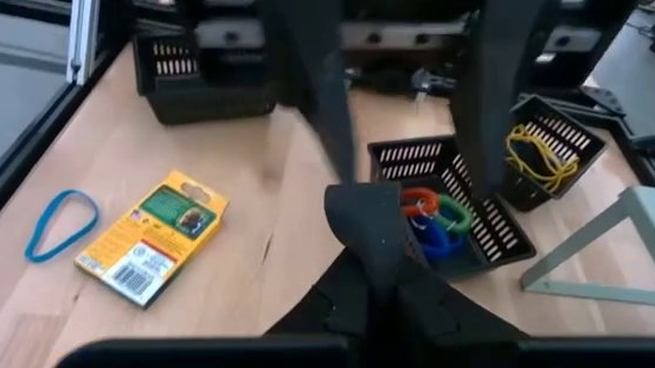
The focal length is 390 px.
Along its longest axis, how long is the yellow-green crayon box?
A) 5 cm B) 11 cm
B
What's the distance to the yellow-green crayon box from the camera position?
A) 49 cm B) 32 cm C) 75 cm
B
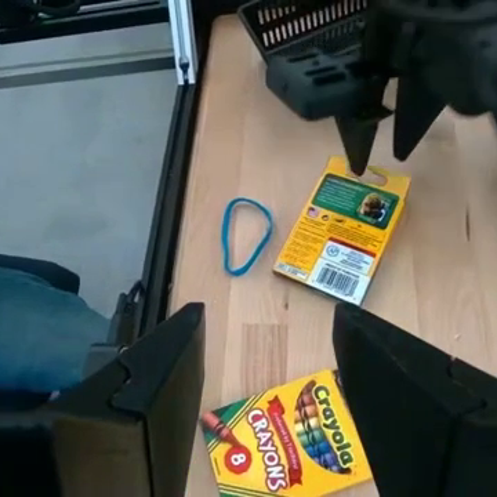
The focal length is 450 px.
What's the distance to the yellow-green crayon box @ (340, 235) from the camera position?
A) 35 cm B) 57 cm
A
